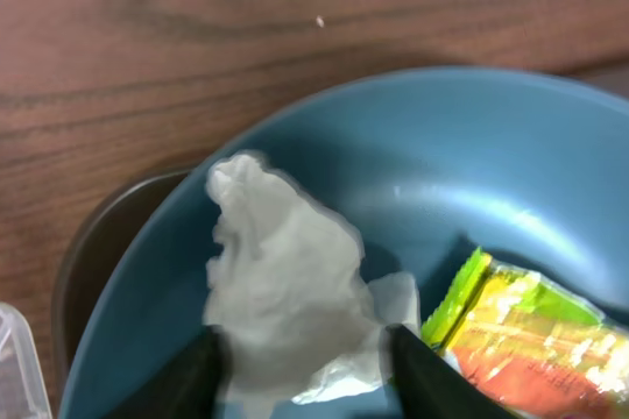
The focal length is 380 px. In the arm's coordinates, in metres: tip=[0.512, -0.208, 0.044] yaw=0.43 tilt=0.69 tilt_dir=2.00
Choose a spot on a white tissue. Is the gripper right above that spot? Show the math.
White tissue: at (292, 307)
Spot straight below the gripper: (298, 344)
Error right in the picture ≈ -0.002 m
Error up in the picture ≈ 0.008 m
Picture right, in the arm's axes = (cos(yaw), sin(yaw)) = (cos(0.43), sin(0.43)) = (0.909, 0.417)
Picture up, in the arm's axes = (-sin(yaw), cos(yaw)) = (-0.417, 0.909)
Move = error right · picture right + error up · picture up = -0.002 · (0.909, 0.417) + 0.008 · (-0.417, 0.909) = (-0.005, 0.006) m
Target = tip + move = (0.512, -0.208) + (-0.005, 0.006) = (0.507, -0.202) m
Distance to move = √((-0.005)² + 0.006²) = 0.008 m
Lined up (within 0.02 m)? 0.008 < 0.02, so yes
